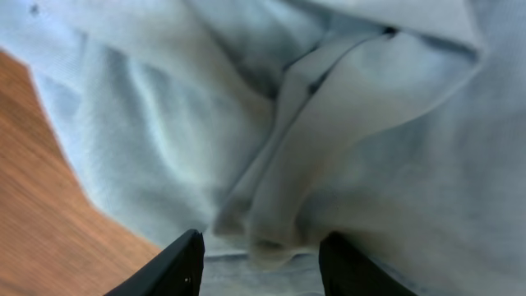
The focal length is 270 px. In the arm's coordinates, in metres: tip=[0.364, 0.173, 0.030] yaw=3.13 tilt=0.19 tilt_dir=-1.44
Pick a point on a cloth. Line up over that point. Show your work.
Cloth: at (271, 122)
Going straight down, the gripper lands at: (260, 231)
Offset right in the image ≈ 0.005 m
Offset up in the image ≈ 0.041 m
Image right, in the arm's axes = (cos(yaw), sin(yaw)) = (cos(3.13), sin(3.13)) = (-1.000, 0.012)
Image up, in the arm's axes = (-sin(yaw), cos(yaw)) = (-0.012, -1.000)
Move = offset right · image right + offset up · image up = 0.005 · (-1.000, 0.012) + 0.041 · (-0.012, -1.000) = (-0.005, -0.041) m
Goal = tip + move = (0.364, 0.173) + (-0.005, -0.041) = (0.359, 0.132) m
Length of the move = √((-0.005)² + (-0.041)²) = 0.041 m
Lined up to begin with (within 0.02 m)? 0.041 ≥ 0.02, so no
